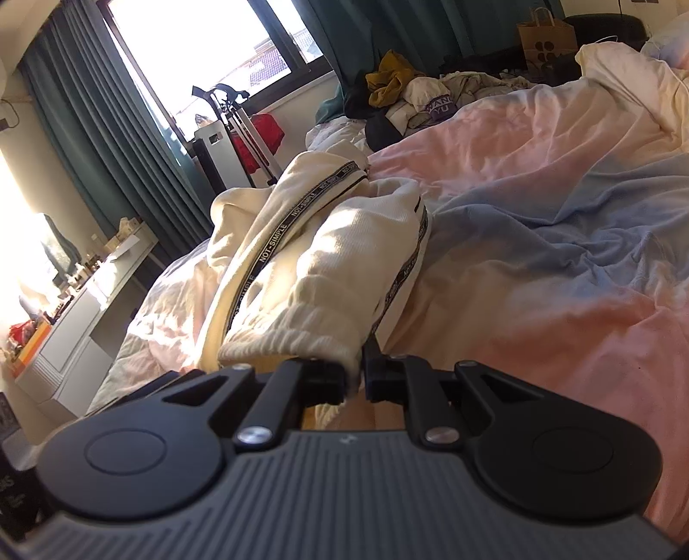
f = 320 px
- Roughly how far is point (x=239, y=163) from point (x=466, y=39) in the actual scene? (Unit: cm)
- 125.7 cm
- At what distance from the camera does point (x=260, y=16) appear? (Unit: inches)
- 50.9 in
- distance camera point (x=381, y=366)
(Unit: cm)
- 10.0 cm
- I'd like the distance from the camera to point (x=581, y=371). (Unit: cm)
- 17.5 cm
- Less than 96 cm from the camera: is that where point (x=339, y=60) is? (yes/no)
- No
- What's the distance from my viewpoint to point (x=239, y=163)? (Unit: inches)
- 47.5 in
